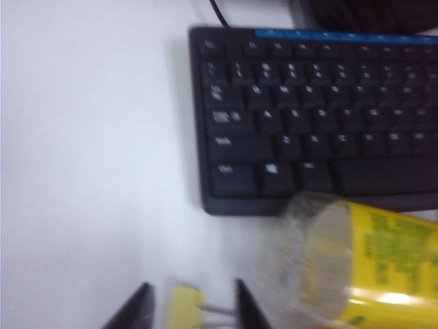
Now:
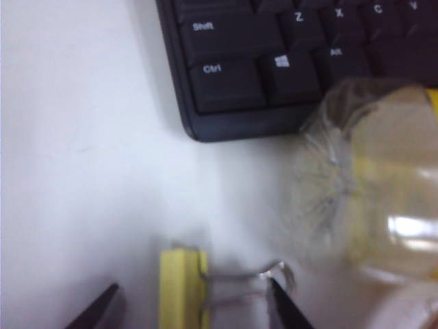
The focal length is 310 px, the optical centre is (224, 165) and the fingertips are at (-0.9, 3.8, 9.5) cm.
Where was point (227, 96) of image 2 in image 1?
[232, 187]
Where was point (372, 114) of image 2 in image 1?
[314, 215]
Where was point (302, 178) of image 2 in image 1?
[276, 248]
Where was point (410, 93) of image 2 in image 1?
[338, 205]
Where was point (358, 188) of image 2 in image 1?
[303, 261]
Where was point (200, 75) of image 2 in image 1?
[216, 171]
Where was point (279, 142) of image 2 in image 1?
[265, 221]
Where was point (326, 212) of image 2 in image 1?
[286, 273]
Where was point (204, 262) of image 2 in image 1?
[201, 299]
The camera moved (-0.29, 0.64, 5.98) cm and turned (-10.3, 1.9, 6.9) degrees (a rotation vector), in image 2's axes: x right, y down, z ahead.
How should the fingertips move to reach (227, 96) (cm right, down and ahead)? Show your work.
Same point in image 1: (232, 187)
Lens distortion: small
Without the rotation = (232, 187) rotated by (10.3, -1.9, -6.9) degrees = (221, 131)
Shift in y = 131 - 96 = 35 px
Pixels from centre = 131 - 165 = -34 px
Depth = (focal length * move down - pixels from centre * move ahead) / shift = (310 * 0.64 - (-34) * 5.98) / 35 = (198.4 - (-203.32)) / 35 = 401.72 / 35 = 11.5 cm
Right of the camera = (x - centre x) * depth / focal length = (227 - 224) * 11.5 / 310 = 0.1 cm
Down from the camera = (y - centre y) * depth / focal length = (96 - 165) * 11.5 / 310 = -2.6 cm
From the fingertips = (right, down, depth) - fingertips = (0.1, -2.6, 11.5) - (-0.9, 3.8, 9.5) = (1.0, -6.4, 2.0) cm
Is that point where the fingertips would close? no
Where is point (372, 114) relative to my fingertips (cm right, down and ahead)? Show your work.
Same point in image 1: (314, 215)
Lens distortion: small
Without the rotation = (314, 215) rotated by (10.3, -1.9, -6.9) degrees = (304, 148)
Shift in x = 304 - 372 = -68 px
Pixels from centre = 304 - 224 = 80 px
Depth = (focal length * move right - pixels from centre * move ahead) / shift = (310 * (-0.29) - 80 * 5.98) / (-68) = (-89.9 - 478.4) / (-68) = -568.3 / (-68) = 8.4 cm
Right of the camera = (x - centre x) * depth / focal length = (372 - 224) * 8.4 / 310 = 4.0 cm
Down from the camera = (y - centre y) * depth / focal length = (114 - 165) * 8.4 / 310 = -1.4 cm
From the fingertips = (right, down, depth) - fingertips = (4.0, -1.4, 8.4) - (-0.9, 3.8, 9.5) = (4.9, -5.2, -1.1) cm
Is that point where the fingertips would close? no
